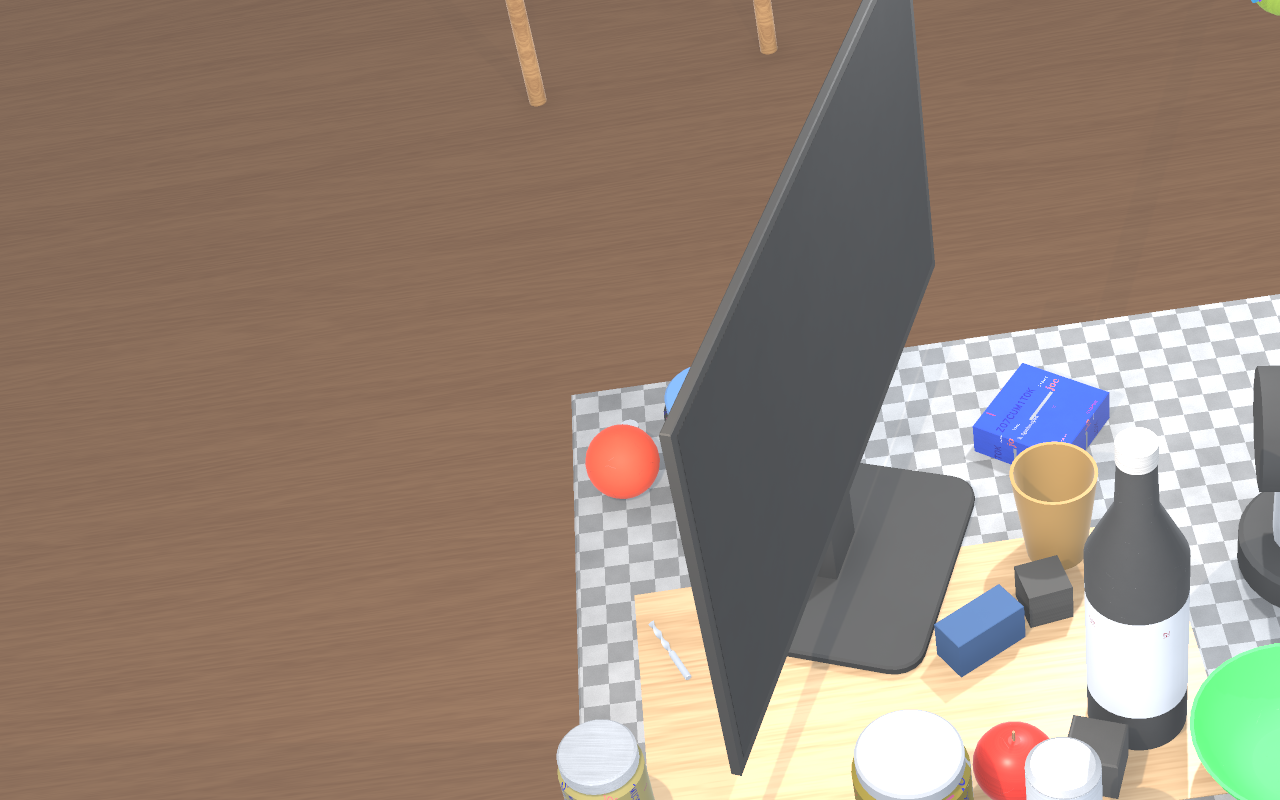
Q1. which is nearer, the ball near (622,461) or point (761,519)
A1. It looks like point (761,519) is nearer.

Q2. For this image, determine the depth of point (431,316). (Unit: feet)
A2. Roughly 10.4 feet from the viewpoint.

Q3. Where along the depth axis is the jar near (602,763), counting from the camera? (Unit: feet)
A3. The depth is 5.2 feet.

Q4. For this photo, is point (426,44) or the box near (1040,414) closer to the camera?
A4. I'd say the box near (1040,414).

